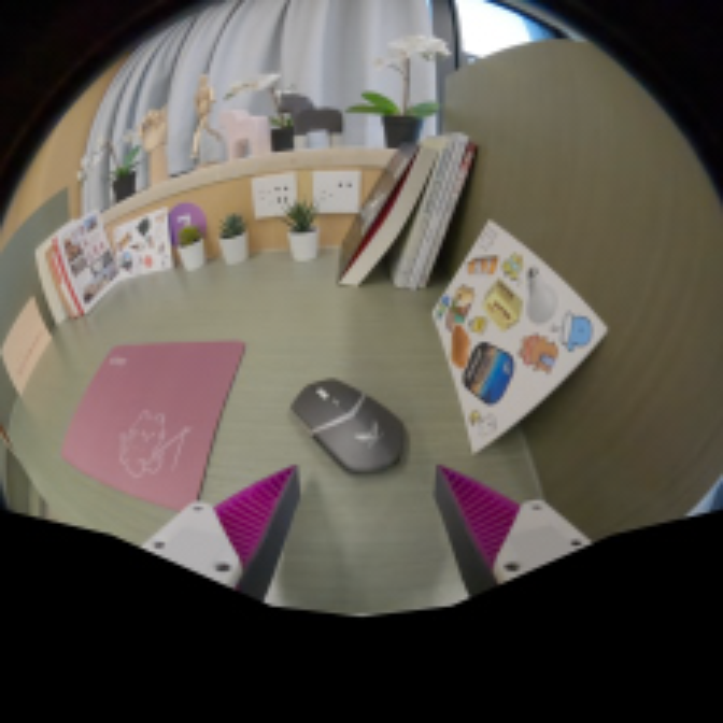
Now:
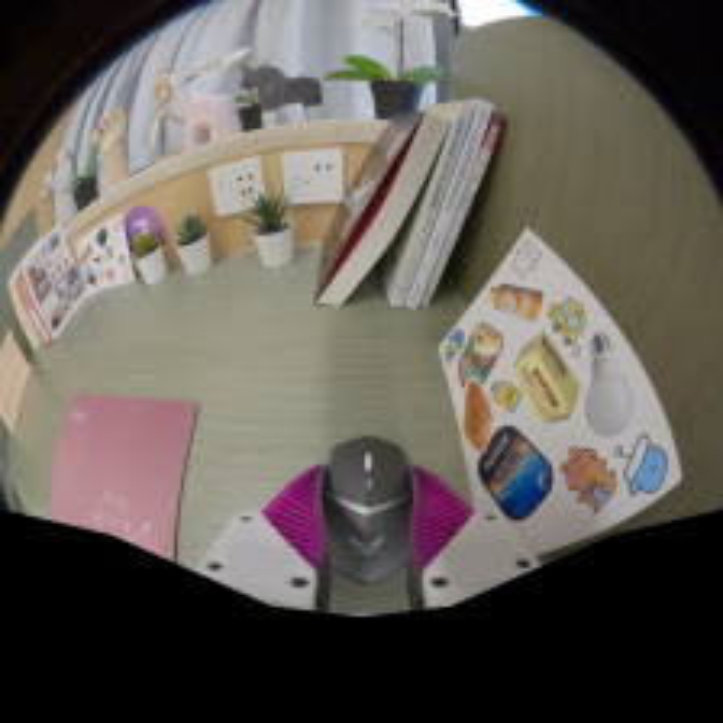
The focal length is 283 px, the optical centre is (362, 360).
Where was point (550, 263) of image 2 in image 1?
[502, 237]
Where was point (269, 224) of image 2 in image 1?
[301, 225]
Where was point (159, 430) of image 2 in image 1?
[209, 362]
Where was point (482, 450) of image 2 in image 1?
[464, 366]
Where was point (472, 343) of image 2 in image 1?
[455, 301]
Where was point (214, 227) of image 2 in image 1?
[252, 227]
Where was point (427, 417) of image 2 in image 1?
[423, 353]
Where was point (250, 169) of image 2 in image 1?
[286, 182]
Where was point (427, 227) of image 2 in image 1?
[422, 227]
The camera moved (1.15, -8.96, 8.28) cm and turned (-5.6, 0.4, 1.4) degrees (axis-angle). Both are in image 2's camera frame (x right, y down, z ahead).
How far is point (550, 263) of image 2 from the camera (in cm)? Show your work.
Match in image 1: (502, 237)
Lens distortion: too large to triangulate
Depth ≈ 15.5 cm
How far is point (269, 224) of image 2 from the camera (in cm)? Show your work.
Match in image 1: (301, 225)
Lens distortion: too large to triangulate
Depth ≈ 36.1 cm
